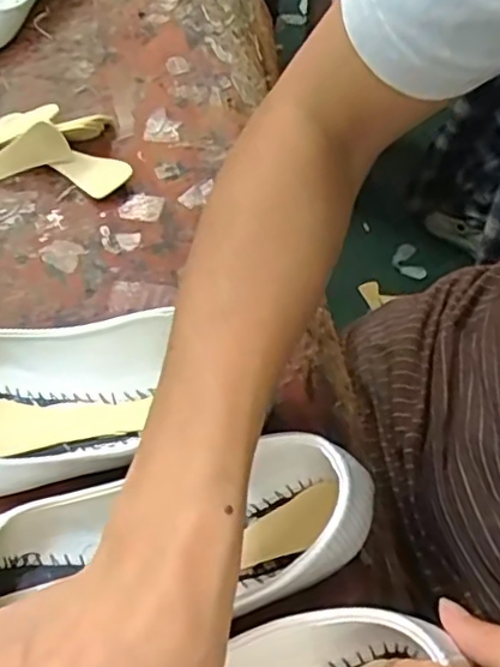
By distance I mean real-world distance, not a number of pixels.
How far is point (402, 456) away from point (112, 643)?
257 millimetres

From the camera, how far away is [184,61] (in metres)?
0.58

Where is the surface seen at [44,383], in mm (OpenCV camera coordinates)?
(-117, 28, 397)

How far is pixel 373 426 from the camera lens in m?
0.47

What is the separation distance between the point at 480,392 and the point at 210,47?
1.200 feet

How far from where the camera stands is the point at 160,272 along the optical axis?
453 millimetres

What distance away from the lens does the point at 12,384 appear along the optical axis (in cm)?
40.1

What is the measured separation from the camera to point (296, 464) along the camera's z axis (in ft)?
1.19

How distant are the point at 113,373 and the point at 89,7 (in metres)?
0.40

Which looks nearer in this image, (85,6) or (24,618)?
(24,618)

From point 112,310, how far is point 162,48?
0.878 ft

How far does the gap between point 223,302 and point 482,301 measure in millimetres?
252

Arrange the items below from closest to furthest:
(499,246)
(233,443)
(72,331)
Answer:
(233,443), (72,331), (499,246)

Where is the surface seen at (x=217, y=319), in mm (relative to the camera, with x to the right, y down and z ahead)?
(-13, -6, 288)

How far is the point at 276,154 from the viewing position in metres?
0.32

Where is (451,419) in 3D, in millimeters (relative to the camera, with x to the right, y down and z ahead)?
(120, 51, 420)

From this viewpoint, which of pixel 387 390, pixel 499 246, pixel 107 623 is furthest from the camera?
pixel 499 246

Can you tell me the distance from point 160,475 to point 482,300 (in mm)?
299

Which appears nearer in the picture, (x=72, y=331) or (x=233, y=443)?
(x=233, y=443)

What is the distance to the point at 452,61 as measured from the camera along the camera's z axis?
0.893 feet

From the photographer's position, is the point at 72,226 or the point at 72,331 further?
the point at 72,226

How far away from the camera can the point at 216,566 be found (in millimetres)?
248

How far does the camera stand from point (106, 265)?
458 mm
